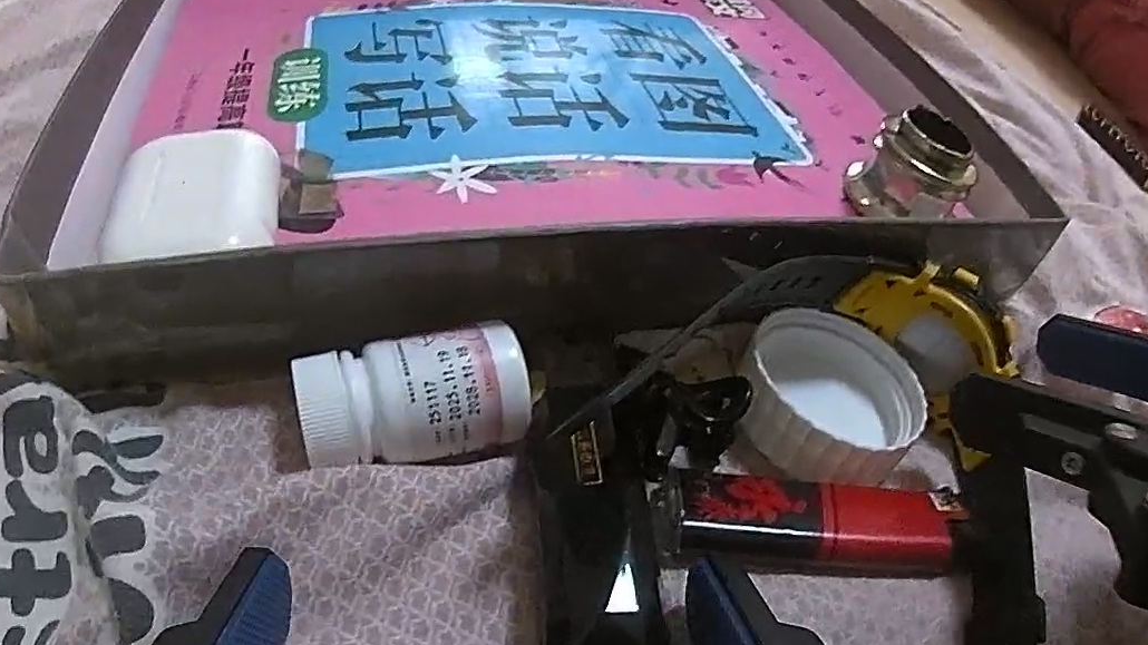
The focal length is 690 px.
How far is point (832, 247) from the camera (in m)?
0.150
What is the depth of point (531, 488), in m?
0.138
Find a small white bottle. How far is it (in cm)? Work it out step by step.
Location: (428, 396)
Opposite edges: (298, 418), (528, 379)
Size in pixels = sqrt((528 - 298)^2 + (418 - 379)^2) = 233 px
Actual size: about 4.6 cm
Depth = focal length * actual size / size in pixels = 690 * 4.6 / 233 = 13.6 cm
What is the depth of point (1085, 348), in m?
0.149
